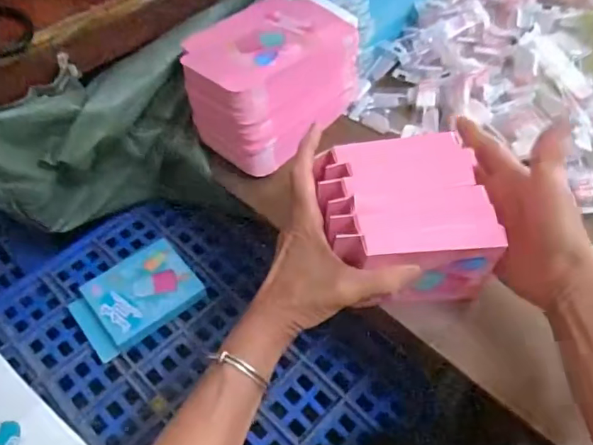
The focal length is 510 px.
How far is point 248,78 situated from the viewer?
0.43m

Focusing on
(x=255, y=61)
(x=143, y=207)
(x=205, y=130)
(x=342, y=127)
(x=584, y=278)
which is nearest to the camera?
(x=584, y=278)

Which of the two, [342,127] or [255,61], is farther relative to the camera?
[342,127]

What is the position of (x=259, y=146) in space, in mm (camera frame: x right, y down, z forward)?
(-33, -69, 462)

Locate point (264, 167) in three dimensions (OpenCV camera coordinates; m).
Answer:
(-0.030, -0.052, 0.485)

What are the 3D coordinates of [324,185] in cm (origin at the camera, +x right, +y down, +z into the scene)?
(2.1, -2.8, 39.2)

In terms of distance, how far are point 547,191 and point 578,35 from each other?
1.046ft

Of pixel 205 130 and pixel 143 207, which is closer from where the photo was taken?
pixel 205 130

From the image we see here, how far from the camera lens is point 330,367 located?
514mm

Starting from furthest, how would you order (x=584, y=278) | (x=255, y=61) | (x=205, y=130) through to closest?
1. (x=205, y=130)
2. (x=255, y=61)
3. (x=584, y=278)

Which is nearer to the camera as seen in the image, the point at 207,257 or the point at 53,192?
the point at 53,192

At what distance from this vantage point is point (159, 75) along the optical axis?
1.662 ft

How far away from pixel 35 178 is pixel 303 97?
0.27 meters

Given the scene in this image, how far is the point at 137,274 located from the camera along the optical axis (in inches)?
21.15

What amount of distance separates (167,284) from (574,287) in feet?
1.22

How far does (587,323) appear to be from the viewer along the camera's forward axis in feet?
1.06

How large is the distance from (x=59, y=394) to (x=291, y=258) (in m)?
0.28

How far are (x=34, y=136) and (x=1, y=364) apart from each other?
19.9 cm

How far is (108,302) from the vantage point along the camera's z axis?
0.52m

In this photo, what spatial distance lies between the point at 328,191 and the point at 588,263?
0.18m

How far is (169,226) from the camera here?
2.025 ft

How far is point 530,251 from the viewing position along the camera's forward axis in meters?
0.36

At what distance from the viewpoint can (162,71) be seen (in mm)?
507
